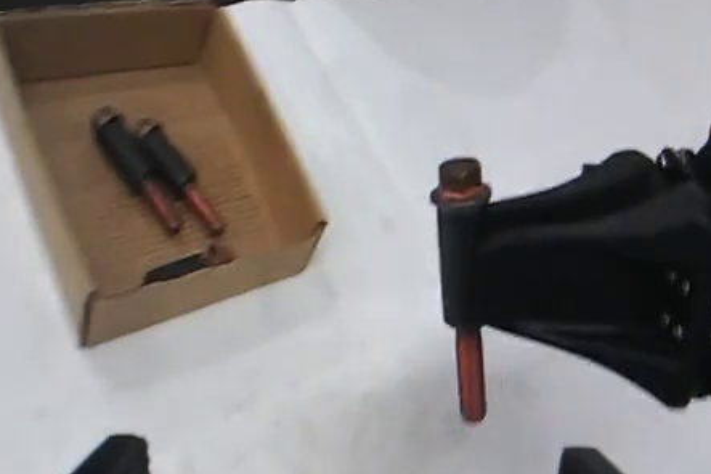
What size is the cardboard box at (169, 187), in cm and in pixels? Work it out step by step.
Physical size ≈ 17.7 cm
Edges: (104, 5), (211, 304)
Size in the image = √((211 - 104)² + (304 - 5)²) = 318 px
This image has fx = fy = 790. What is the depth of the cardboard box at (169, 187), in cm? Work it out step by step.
Distance from the camera = focal length × physical size / size in the image = 790 × 17.7 / 318 = 44.0 cm
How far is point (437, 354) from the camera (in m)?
0.472
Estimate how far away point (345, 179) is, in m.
0.512
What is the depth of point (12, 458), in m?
0.362
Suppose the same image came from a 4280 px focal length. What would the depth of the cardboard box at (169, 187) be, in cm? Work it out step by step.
Distance from the camera = focal length × physical size / size in the image = 4280 × 17.7 / 318 = 238.2 cm
